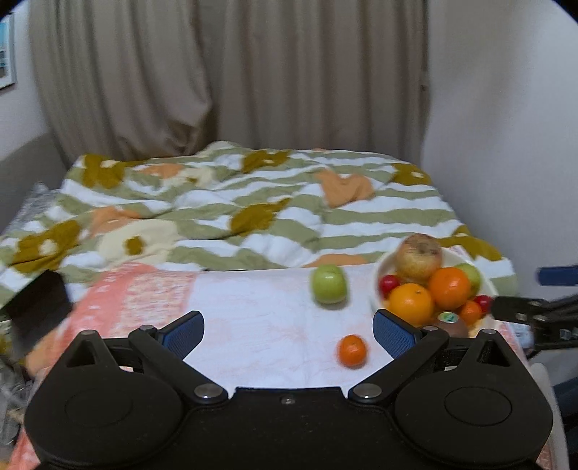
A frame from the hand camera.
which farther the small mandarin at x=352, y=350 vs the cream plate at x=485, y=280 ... cream plate
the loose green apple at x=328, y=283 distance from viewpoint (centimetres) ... 33.6
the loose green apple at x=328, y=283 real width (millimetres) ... 49
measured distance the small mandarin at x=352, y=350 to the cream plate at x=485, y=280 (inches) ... 9.6
